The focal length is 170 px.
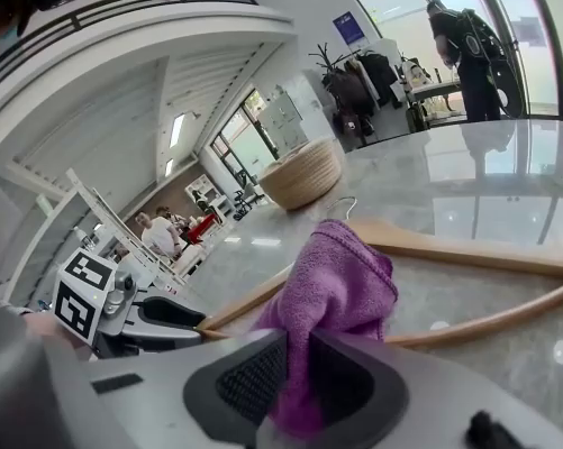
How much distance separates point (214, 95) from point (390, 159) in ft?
14.167

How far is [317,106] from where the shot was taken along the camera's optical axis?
7.455 feet

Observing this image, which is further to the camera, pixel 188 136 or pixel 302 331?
pixel 188 136

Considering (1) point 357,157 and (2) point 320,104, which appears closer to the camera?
(1) point 357,157

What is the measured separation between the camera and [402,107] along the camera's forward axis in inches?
71.71

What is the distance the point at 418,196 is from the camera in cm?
17.4

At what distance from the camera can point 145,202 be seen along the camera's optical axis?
4638 mm

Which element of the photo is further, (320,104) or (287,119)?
(287,119)

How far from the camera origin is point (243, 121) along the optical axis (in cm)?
413.8

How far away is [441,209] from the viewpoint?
0.454ft

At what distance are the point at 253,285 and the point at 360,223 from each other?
6.63 inches

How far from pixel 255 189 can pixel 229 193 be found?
1.771 m

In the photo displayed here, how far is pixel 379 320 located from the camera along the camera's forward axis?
9.0cm

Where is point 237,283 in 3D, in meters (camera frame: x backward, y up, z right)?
(-0.264, -0.095, -0.073)

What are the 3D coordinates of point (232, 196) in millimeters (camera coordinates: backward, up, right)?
(-5841, 966, -1714)

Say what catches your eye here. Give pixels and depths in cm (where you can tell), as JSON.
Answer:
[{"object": "purple cloth", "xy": [329, 284], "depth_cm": 9.5}, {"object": "hanger", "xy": [499, 257]}]

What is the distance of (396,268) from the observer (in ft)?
0.408

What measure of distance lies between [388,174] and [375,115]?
275.4 centimetres
